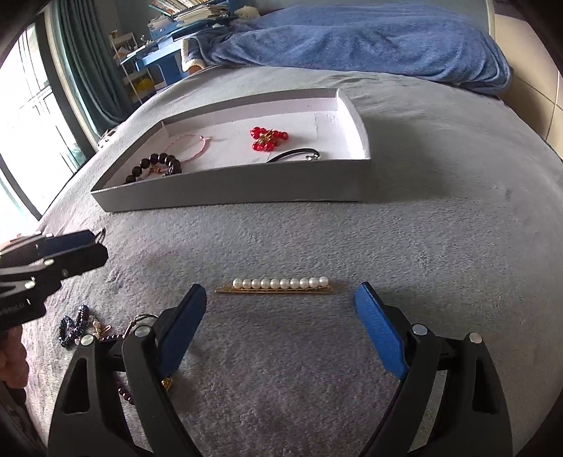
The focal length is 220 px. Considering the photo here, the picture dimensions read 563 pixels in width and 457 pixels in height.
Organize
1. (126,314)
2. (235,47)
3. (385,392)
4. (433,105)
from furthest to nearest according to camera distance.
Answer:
(235,47) → (433,105) → (126,314) → (385,392)

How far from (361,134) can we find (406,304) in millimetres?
134

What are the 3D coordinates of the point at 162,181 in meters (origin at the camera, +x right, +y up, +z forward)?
(-0.095, 0.040, 0.157)

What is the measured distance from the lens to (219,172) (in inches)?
5.74

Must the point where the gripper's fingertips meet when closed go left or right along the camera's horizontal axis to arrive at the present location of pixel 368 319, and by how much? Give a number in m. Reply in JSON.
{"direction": "right", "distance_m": 0.042}

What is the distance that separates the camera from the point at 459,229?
12.4 centimetres

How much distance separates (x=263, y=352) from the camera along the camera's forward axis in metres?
0.100

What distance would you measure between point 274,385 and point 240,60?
0.993 metres

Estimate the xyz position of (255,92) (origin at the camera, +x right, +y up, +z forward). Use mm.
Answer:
(-50, 292, 390)

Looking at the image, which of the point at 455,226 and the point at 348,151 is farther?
the point at 348,151

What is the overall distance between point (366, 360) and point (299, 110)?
11.77 inches

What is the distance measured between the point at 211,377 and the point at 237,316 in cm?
3.9

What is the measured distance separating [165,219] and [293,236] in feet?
0.390

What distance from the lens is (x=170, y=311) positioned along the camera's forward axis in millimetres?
84

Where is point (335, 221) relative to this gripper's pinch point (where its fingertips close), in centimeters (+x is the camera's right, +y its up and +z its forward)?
(3.9, 4.3, 1.8)

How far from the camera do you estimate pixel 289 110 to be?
27.4cm

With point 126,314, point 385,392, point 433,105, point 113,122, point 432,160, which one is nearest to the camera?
point 385,392

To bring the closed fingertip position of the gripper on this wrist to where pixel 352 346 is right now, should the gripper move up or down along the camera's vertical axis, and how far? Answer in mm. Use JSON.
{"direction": "down", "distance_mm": 23}

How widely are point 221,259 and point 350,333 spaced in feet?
0.307

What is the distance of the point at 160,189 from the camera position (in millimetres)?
165

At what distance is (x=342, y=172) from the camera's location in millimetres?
135

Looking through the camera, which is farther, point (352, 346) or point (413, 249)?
point (413, 249)

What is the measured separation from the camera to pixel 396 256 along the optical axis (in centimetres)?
12.2

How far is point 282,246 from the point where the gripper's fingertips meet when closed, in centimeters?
2.9

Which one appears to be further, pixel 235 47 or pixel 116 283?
pixel 235 47

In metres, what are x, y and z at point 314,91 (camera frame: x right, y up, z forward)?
(0.049, 0.191, 0.249)

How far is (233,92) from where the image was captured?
42.7cm
